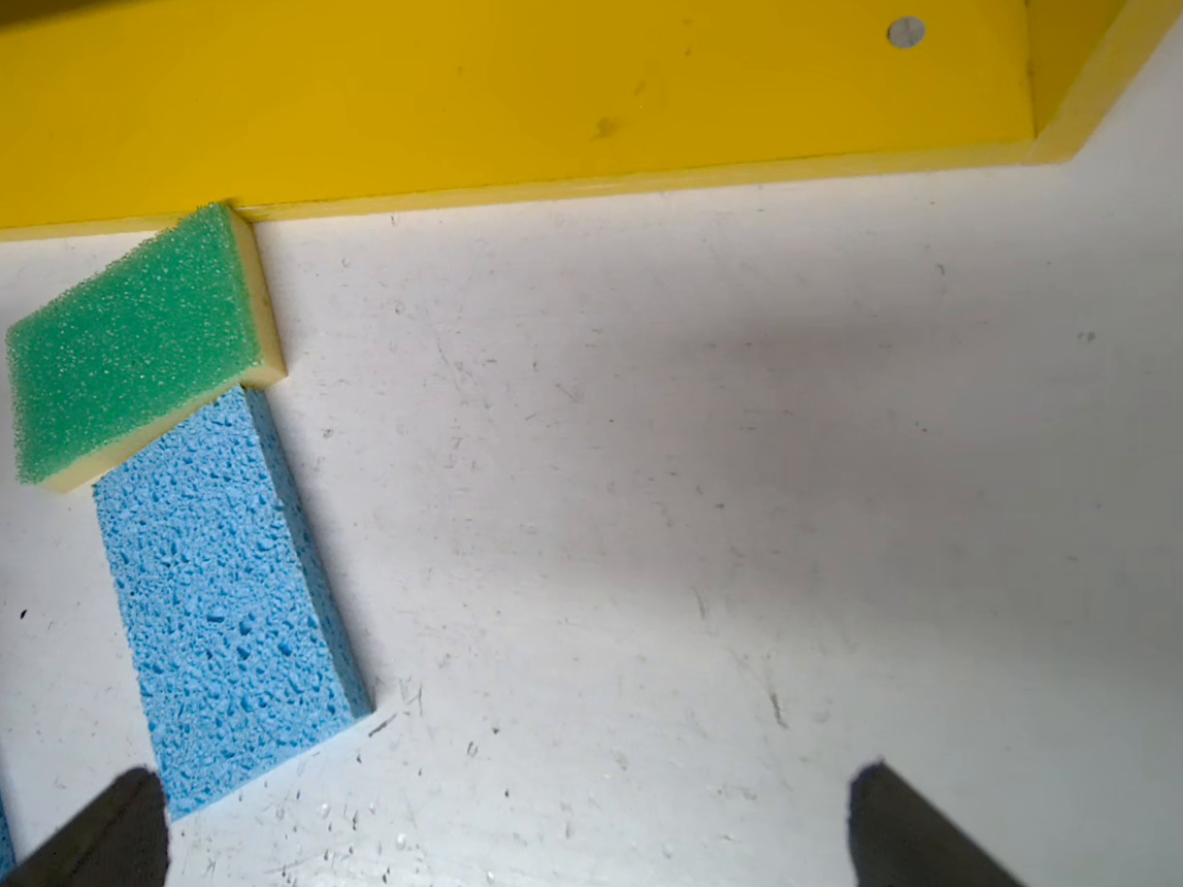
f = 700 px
<question>To crop the blue sponge at [247, 669] out of the photo while keeping the green foam sponge at [157, 334], which edge should you trim from: top or bottom?
A: top B: bottom</question>
<answer>B</answer>
<question>In normalised coordinates running from -1 at the right edge to +1 at the left edge, is the green foam sponge at [157, 334]'s horizontal coordinate positive or negative?
A: positive B: negative</question>
<answer>A</answer>
<question>To centre the blue sponge at [247, 669] in a zoomed-in view, which direction should the image itself be dragged, right or left?
A: left B: right</question>
<answer>B</answer>
